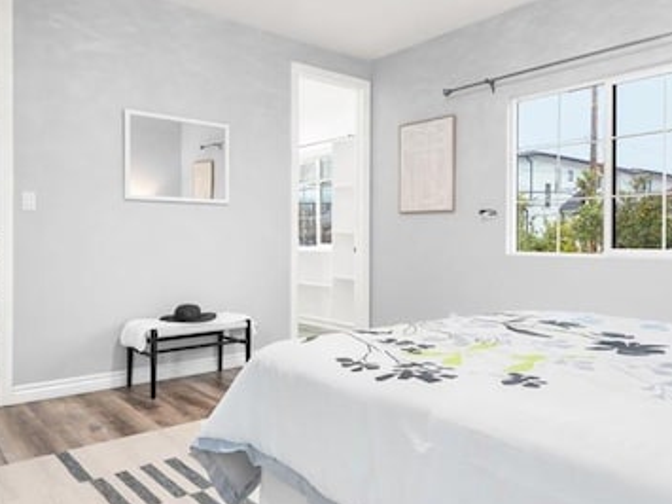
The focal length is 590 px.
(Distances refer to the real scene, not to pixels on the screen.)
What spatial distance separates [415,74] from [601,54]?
5.21 ft

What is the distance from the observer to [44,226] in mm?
3517

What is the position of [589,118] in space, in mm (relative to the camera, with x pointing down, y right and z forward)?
(-827, 1573, 3476)

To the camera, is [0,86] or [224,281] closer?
[0,86]

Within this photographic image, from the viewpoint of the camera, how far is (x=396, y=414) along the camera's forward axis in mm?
1134

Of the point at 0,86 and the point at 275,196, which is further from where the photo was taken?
the point at 275,196

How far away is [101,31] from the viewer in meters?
3.64

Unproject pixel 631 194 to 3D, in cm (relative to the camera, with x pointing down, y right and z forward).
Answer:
(-34, 173, 328)

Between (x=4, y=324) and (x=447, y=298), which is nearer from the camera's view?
(x=4, y=324)

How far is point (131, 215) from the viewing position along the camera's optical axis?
3.83 meters

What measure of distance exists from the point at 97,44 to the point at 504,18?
8.59 feet

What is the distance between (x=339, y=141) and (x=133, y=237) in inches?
105

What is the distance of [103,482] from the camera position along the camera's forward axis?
2.38 meters

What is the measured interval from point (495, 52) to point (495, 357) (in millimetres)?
3053

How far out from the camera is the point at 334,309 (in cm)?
609

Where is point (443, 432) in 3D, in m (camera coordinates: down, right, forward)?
(0.31, 0.19, 1.03)

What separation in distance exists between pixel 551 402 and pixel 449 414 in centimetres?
18

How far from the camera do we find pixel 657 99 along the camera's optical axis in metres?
3.15

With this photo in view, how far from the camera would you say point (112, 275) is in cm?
378

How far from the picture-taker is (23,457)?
2651 millimetres

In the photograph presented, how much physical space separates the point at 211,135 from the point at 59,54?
3.38 ft
